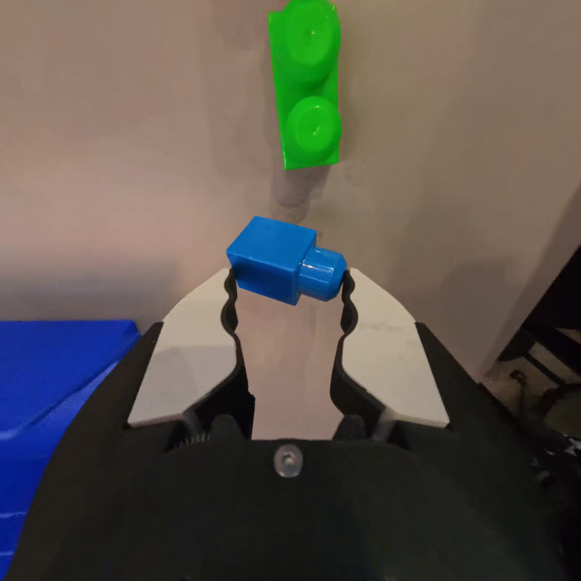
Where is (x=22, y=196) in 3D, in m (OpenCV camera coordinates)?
(-0.167, -0.059, 0.152)

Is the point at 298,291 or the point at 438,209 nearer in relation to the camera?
the point at 298,291

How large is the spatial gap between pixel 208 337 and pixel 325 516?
0.189 ft

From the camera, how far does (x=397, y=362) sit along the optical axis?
74mm

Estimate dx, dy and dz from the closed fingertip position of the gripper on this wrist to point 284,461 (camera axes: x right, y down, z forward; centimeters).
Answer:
(-0.1, 4.6, -9.2)

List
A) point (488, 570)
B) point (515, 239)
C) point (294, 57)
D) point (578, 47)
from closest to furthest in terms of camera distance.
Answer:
point (488, 570)
point (294, 57)
point (578, 47)
point (515, 239)

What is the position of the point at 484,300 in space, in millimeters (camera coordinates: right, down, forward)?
(169, 9, 212)

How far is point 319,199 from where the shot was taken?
16.5cm

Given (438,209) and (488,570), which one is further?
(438,209)

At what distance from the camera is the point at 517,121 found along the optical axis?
15.0cm

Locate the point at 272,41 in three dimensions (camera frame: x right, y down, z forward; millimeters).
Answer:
(-8, -115, 112)

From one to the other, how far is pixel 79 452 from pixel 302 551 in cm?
5.1

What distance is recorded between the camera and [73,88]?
130 mm

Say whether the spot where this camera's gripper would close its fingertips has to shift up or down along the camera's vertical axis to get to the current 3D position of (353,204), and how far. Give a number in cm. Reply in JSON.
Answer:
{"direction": "up", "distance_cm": 4.9}

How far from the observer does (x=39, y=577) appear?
3.9cm

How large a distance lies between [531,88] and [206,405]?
234mm

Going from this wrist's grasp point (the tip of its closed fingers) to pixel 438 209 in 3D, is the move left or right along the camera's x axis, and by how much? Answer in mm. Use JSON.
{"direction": "right", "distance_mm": 105}

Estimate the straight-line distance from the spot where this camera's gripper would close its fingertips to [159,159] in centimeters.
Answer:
10.5

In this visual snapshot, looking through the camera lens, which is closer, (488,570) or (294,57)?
(488,570)

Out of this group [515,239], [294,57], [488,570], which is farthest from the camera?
[515,239]

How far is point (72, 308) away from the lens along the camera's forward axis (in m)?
0.191

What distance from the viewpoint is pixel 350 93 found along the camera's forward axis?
0.454 feet

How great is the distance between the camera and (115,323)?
7.58 inches

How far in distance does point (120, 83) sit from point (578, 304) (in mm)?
444

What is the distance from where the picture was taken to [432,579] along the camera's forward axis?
0.036m

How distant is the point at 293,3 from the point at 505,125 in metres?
0.143

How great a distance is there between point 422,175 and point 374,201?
0.034 metres
